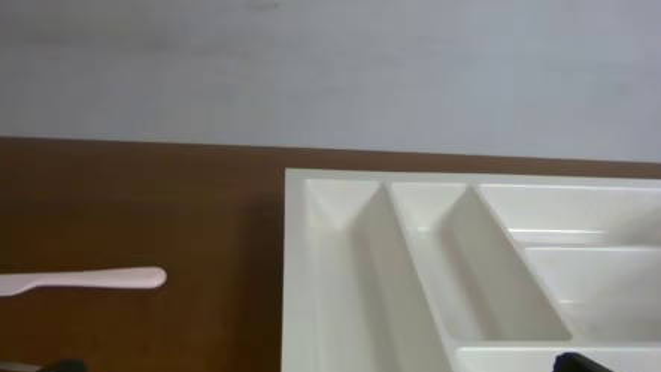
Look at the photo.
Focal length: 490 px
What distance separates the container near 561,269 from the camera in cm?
about 38.1 cm
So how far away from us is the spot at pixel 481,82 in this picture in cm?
about 60.5 cm
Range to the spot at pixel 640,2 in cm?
about 57.6 cm
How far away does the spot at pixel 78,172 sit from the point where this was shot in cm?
about 52.3 cm
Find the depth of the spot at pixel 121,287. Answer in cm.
about 36.2 cm
